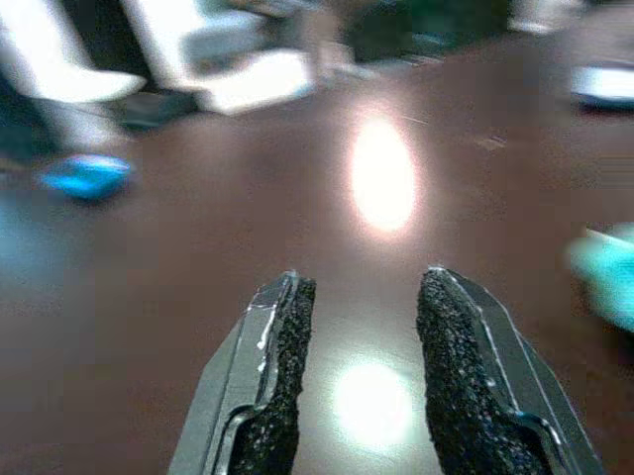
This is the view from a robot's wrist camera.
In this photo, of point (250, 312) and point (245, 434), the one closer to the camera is point (245, 434).
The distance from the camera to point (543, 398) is 2.6 inches.
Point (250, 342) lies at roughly 3.1 inches from the camera.
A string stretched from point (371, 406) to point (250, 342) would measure 5.9 inches.
